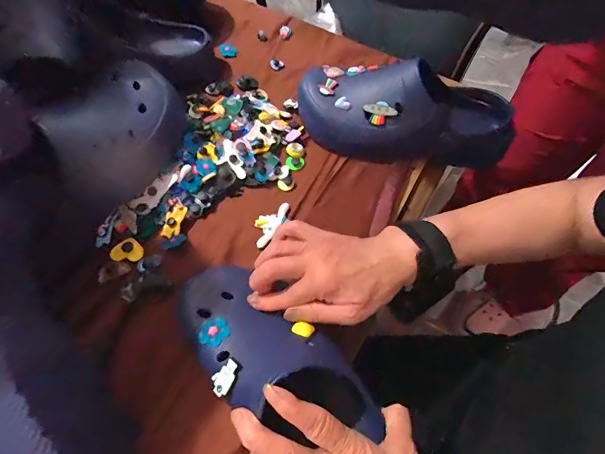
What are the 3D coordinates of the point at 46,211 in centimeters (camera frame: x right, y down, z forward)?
(-26.0, -1.7, 40.2)

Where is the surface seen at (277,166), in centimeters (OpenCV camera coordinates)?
(-3.1, -7.8, 47.8)

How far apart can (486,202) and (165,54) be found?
0.471 m

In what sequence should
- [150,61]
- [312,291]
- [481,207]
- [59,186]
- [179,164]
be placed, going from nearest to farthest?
[312,291] → [481,207] → [59,186] → [179,164] → [150,61]

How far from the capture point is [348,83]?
0.474 m

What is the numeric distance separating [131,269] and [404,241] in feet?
0.950

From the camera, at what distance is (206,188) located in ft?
1.499

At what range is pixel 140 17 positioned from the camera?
20.45 inches

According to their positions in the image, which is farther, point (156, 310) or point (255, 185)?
point (255, 185)

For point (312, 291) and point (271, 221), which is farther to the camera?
point (271, 221)

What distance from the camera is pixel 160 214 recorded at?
0.444 m

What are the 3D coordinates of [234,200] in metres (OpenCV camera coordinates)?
(-0.082, -0.033, 0.459)

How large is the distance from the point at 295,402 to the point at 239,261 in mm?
188

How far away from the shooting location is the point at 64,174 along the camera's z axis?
40.9cm

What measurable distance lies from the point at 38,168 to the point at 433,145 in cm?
44.5

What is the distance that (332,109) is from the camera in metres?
0.475

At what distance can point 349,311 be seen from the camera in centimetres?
31.2

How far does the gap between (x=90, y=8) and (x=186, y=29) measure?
0.118 meters

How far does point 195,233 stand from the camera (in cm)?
44.1

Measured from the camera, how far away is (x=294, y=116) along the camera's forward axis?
1.747ft

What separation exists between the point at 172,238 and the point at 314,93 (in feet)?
0.831

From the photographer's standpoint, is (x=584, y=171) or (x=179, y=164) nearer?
(x=179, y=164)

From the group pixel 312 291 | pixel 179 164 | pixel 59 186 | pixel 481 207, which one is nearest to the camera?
pixel 312 291
